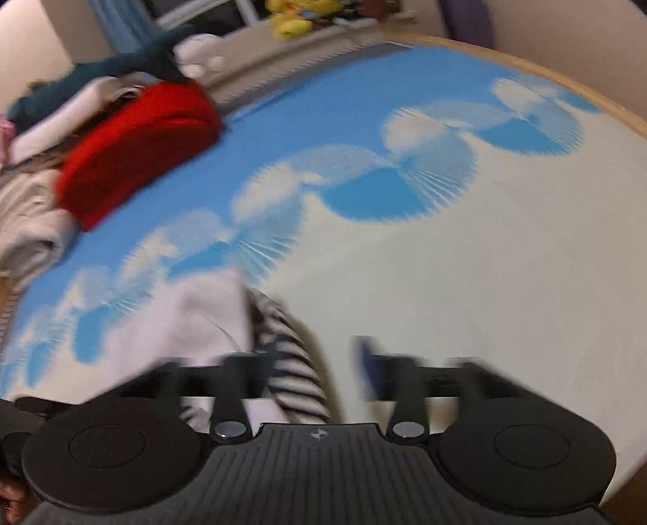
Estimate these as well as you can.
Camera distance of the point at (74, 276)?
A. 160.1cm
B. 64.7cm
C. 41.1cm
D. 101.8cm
B.
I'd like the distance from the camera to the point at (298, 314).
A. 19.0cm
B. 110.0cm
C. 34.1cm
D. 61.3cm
C.
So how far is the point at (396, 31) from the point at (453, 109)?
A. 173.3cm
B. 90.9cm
B.
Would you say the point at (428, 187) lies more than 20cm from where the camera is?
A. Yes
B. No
A.
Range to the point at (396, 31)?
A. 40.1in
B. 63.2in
A.
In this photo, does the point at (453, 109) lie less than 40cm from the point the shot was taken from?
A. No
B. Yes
A.
